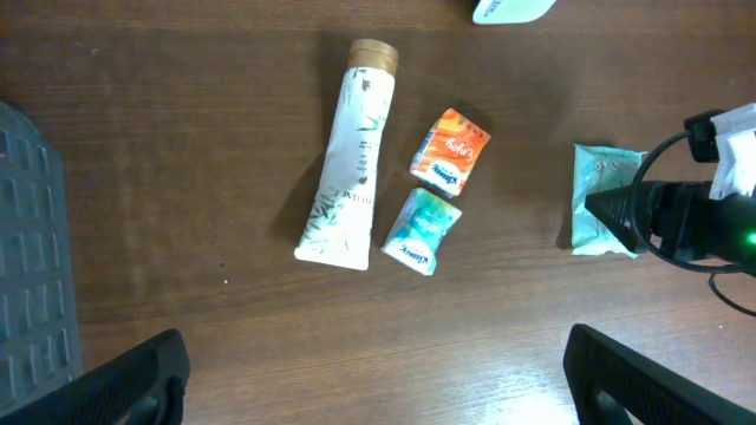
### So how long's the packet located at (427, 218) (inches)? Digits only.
2.9

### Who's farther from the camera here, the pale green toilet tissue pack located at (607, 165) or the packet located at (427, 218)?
pale green toilet tissue pack

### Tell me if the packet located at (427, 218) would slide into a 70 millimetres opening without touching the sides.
yes

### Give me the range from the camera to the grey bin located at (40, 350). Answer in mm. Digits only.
263

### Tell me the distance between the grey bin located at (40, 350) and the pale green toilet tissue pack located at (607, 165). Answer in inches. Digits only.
21.6

